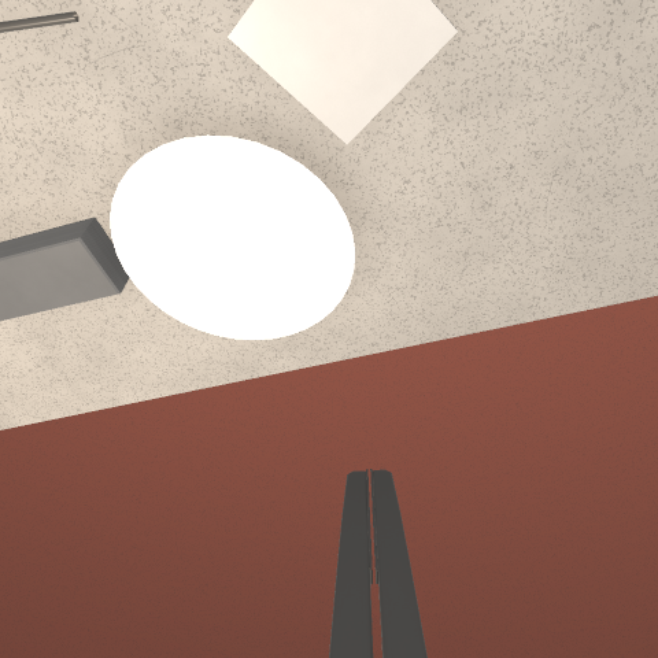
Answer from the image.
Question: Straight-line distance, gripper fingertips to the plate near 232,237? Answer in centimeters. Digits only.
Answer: 31.8

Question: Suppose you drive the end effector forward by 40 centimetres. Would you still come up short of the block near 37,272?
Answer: no

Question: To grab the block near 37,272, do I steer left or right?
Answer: left

